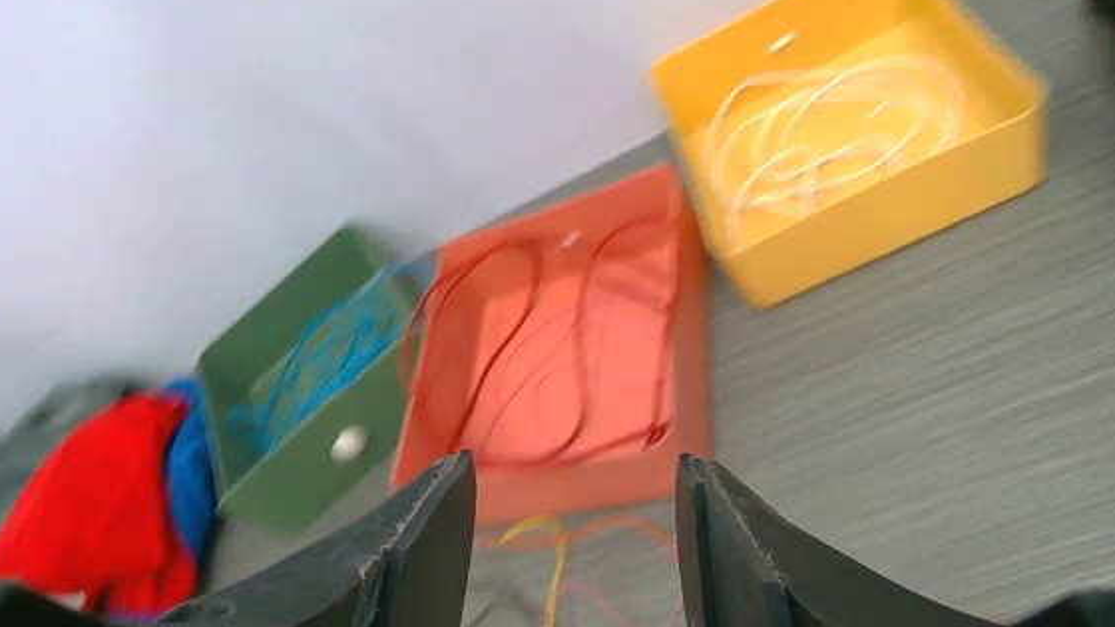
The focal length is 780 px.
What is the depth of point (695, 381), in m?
0.440
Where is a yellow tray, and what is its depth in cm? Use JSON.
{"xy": [873, 10], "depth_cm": 53.2}
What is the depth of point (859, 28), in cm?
54.1
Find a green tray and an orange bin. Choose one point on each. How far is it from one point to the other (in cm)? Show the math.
Green tray: at (283, 488), depth ≈ 53.6 cm
Orange bin: at (562, 347), depth ≈ 54.2 cm
Gap in the image plane ≈ 21.5 cm
Depth gap = 54.2 − 53.6 = 0.6 cm
Distance = √(gap in the image plane² + depth gap²) = √(21.5² + 0.6²) = 21.5 cm
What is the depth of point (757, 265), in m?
0.440
